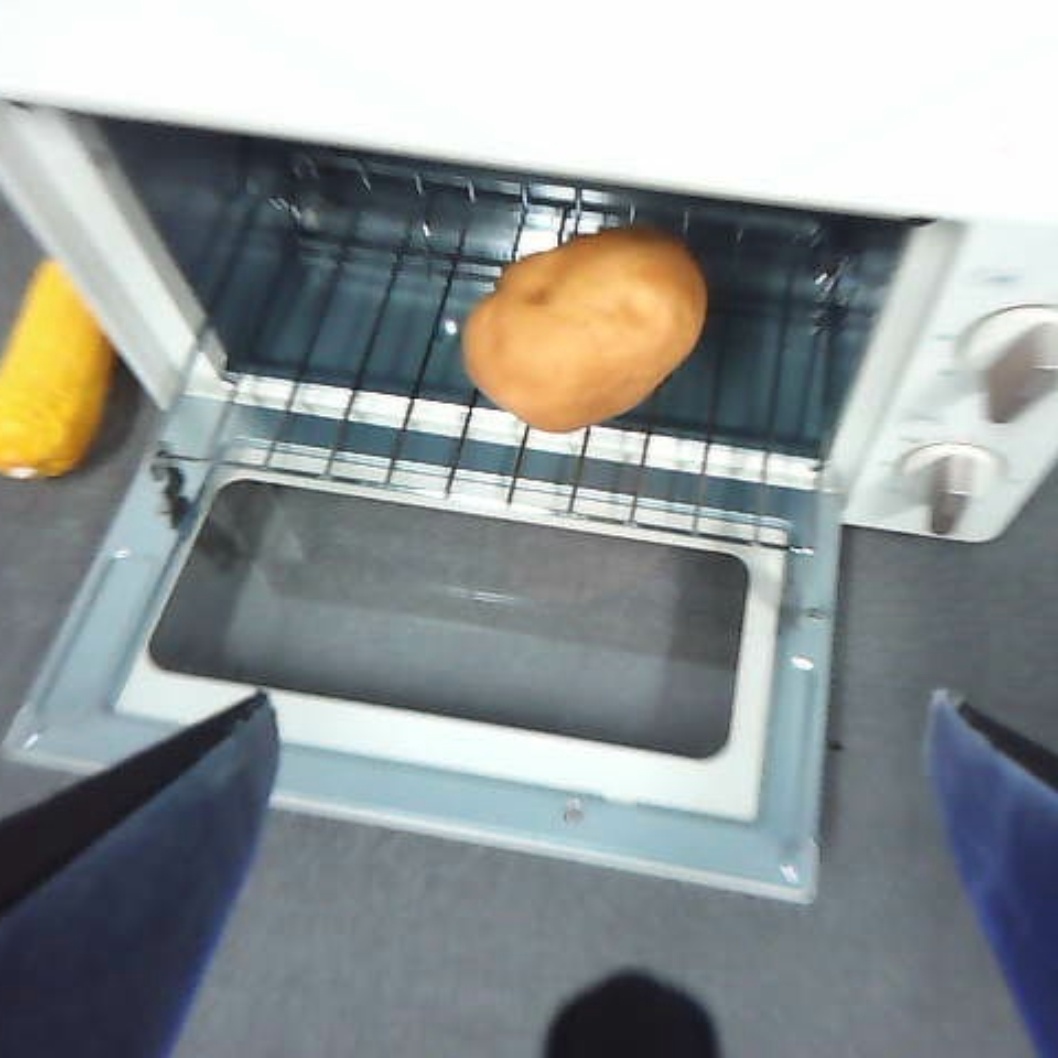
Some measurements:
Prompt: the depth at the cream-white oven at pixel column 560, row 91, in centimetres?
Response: approx. 28.0 centimetres

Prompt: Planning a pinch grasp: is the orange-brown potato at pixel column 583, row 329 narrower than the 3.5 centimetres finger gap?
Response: no

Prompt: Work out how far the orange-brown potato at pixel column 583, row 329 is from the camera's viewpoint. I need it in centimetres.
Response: approx. 33.2 centimetres

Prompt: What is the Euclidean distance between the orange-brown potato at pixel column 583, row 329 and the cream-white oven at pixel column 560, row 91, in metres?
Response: approx. 0.077 metres

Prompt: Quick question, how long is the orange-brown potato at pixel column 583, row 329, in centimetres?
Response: approx. 9.0 centimetres

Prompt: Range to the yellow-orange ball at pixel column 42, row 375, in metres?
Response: approx. 0.432 metres

